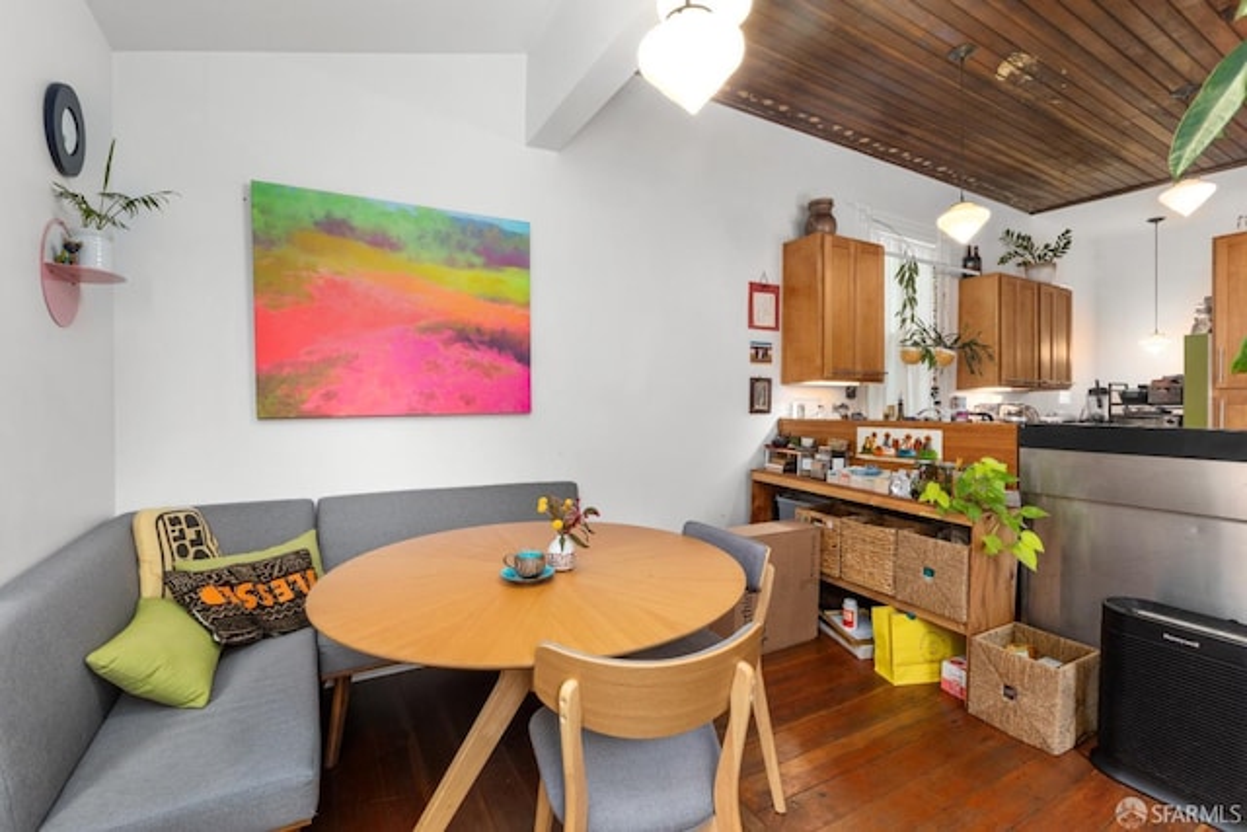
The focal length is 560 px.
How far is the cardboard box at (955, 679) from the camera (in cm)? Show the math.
Opposite edges: (959, 656), (958, 700)
Physical size ≈ 19.5 cm
Size in pixels = sqrt((959 - 958)^2 + (700 - 656)^2) = 44 px
Distance = focal length * physical size / size in pixels = 560 * 19.5 / 44 = 248.2 cm
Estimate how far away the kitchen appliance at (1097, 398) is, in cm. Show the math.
Opposite edges: (1097, 379), (1096, 422)
Physical size ≈ 37.7 cm
Size in pixels = sqrt((1097 - 1096)^2 + (422 - 379)^2) = 43 px
Distance = focal length * physical size / size in pixels = 560 * 37.7 / 43 = 491.0 cm
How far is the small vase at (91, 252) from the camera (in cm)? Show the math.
Opposite edges: (93, 229), (93, 269)
Physical size ≈ 12.8 cm
Size in pixels = 269 - 229 = 40 px
Distance = focal length * physical size / size in pixels = 560 * 12.8 / 40 = 179.2 cm
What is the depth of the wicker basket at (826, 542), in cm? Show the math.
Opposite edges: (821, 511), (821, 573)
Physical size ≈ 34.6 cm
Size in pixels = 573 - 511 = 62 px
Distance = focal length * physical size / size in pixels = 560 * 34.6 / 62 = 312.5 cm
